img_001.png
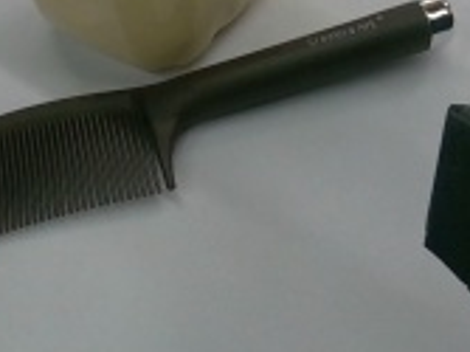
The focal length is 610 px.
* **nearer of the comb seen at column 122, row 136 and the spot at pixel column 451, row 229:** The spot at pixel column 451, row 229
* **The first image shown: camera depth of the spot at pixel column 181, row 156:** 224 mm
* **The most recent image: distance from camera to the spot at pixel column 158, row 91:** 226 mm
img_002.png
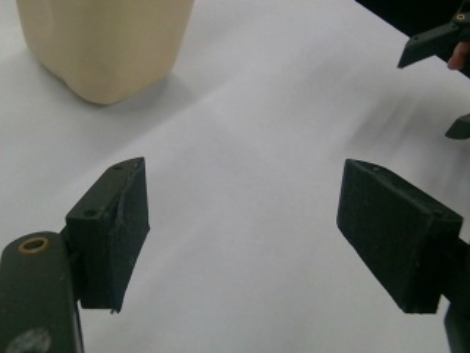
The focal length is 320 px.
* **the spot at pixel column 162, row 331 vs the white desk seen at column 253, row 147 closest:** The spot at pixel column 162, row 331
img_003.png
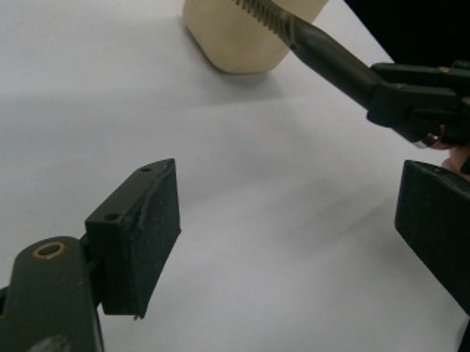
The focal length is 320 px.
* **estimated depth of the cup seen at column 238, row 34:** 247 mm
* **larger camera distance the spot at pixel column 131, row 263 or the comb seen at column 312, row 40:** The comb seen at column 312, row 40
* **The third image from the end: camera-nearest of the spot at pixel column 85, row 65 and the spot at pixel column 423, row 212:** The spot at pixel column 423, row 212
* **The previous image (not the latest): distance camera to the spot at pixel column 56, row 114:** 194 mm
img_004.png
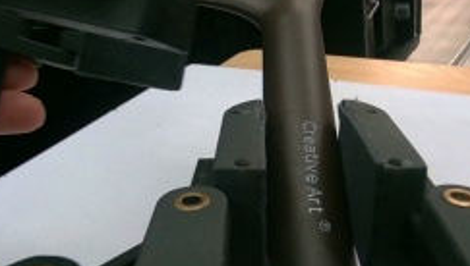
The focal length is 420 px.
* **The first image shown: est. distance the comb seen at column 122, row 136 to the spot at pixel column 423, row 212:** 106 mm
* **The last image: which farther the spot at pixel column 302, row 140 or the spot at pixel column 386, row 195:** The spot at pixel column 302, row 140
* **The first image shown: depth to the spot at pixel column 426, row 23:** 228 mm
